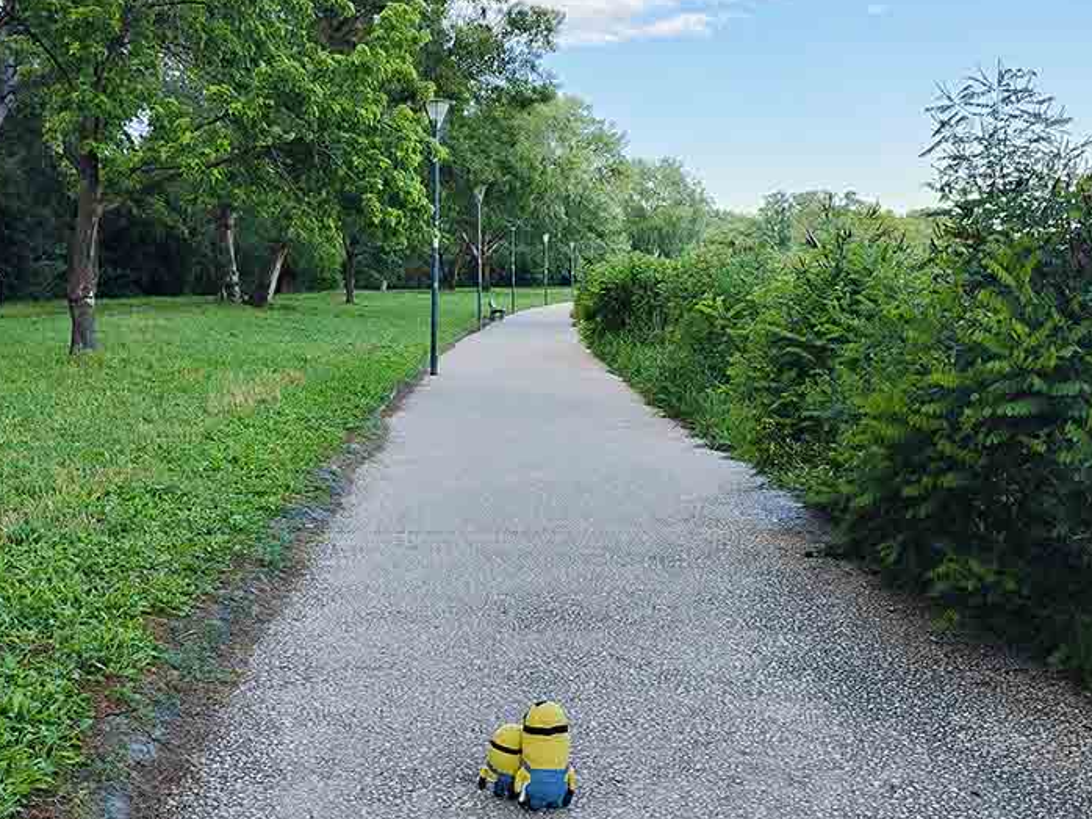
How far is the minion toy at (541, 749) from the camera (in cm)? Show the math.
Endpoints: (543, 700), (543, 810)
Actual size ≈ 30.0 cm
Apparent size = 810 − 700 = 110 px
Focal length ≈ 1030 px
Distance from the camera = focal length × actual size / apparent size = 1030 × 30.0 / 110 = 280.9 cm
